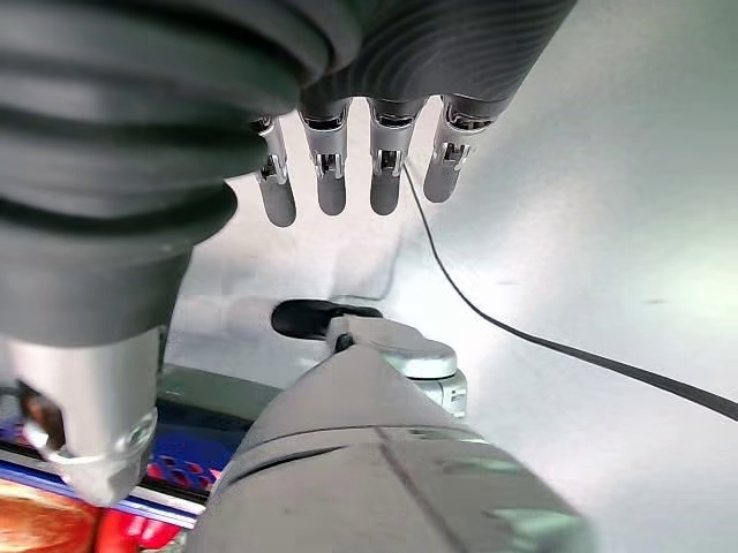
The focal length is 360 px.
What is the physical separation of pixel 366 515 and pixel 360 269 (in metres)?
0.540

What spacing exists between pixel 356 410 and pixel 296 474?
4.9 centimetres

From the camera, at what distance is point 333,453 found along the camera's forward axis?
0.421ft

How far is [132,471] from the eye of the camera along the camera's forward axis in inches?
3.47

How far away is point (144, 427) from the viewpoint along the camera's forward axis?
0.081 meters

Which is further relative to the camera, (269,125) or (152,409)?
(269,125)

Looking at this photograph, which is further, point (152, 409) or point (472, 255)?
point (472, 255)

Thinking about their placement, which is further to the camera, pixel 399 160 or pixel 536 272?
pixel 536 272

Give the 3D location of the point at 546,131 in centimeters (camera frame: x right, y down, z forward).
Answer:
(31.4, -25.8, 58.9)

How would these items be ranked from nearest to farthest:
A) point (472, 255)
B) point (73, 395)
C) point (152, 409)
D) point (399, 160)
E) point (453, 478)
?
point (73, 395)
point (152, 409)
point (453, 478)
point (399, 160)
point (472, 255)

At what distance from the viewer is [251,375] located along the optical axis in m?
0.624

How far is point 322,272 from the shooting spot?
0.631m

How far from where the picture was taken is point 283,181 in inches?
6.68

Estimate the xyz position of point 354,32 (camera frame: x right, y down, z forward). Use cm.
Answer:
(0.1, -3.9, 5.4)

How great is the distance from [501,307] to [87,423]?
60.7cm

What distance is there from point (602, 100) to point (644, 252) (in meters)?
0.255

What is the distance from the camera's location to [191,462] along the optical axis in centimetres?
34.5

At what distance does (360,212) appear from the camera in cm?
62.8

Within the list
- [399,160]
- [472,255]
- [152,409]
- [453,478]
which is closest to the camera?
[152,409]

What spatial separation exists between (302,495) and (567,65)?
0.730 metres

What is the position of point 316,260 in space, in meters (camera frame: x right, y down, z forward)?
(-0.060, -0.054, 0.630)

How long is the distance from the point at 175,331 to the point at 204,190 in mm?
631

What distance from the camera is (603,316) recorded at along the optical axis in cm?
59.8
